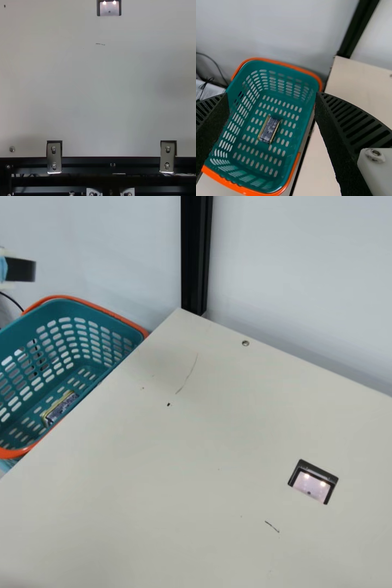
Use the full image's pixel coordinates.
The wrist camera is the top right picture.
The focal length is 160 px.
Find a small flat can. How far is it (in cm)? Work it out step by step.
Pixel: (268, 129)
Edge pixels: (263, 142), (274, 118)
Apparent span = sqrt((274 - 263)^2 + (142 - 118)^2) = 26 px
Actual span ≈ 9.5 cm
Depth = focal length * actual span / apparent span = 160 * 9.5 / 26 = 58.5 cm
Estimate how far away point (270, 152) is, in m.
0.592
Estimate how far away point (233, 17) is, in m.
0.595
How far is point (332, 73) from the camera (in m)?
0.480
